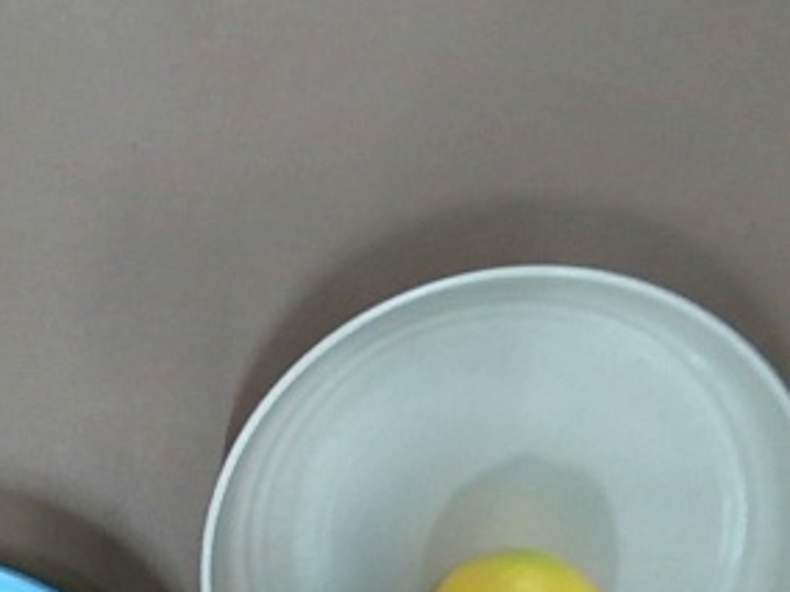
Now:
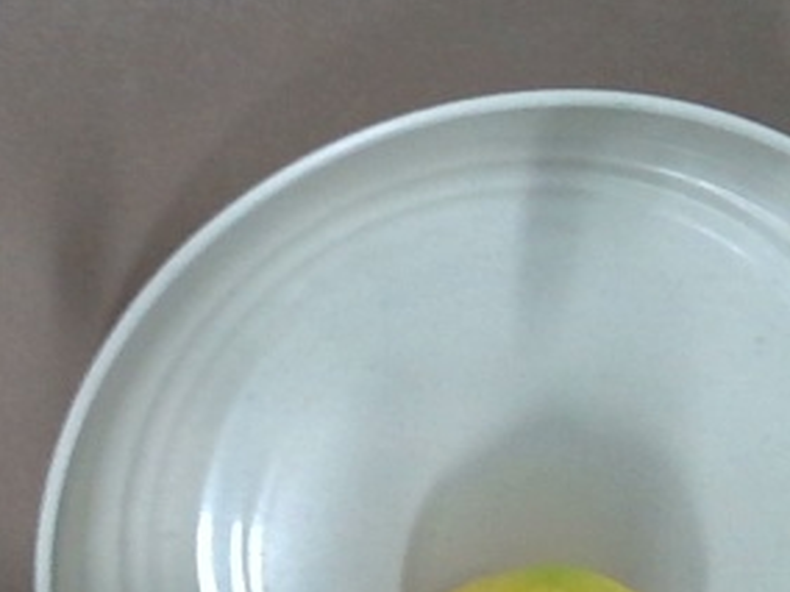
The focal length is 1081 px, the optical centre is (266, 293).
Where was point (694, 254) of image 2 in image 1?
[624, 360]
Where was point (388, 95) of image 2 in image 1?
[440, 248]
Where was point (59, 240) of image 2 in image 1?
[221, 326]
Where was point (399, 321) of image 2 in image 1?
[437, 391]
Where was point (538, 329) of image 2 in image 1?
[524, 400]
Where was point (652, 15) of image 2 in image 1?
[609, 207]
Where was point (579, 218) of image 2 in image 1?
[555, 334]
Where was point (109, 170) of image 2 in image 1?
[258, 285]
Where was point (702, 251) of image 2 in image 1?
[629, 359]
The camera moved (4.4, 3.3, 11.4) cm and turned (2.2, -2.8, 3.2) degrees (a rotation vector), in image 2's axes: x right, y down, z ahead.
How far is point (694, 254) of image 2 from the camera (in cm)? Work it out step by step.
Match in image 1: (624, 360)
Lens distortion: small
Without the rotation = (624, 360) rotated by (-2.2, 2.8, -3.2) degrees = (689, 381)
Parallax in y = 381 - 254 = 127 px
Pixels from centre = 381 - 293 = 88 px
Depth = (focal length * move down - pixels from centre * move ahead) / parallax = (1081 * 3.3 - 88 * 11.4) / 127 = (3567.3 - 1003.2) / 127 = 2564.1 / 127 = 20.2 cm
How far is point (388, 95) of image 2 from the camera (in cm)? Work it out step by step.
Match in image 1: (440, 248)
Lens distortion: small
Without the rotation = (440, 248) rotated by (-2.2, 2.8, -3.2) degrees = (493, 278)
Parallax in y = 278 - 95 = 183 px
Pixels from centre = 278 - 293 = -15 px
Depth = (focal length * move down - pixels from centre * move ahead) / parallax = (1081 * 3.3 - (-15) * 11.4) / 183 = (3567.3 - (-171)) / 183 = 3738.3 / 183 = 20.4 cm
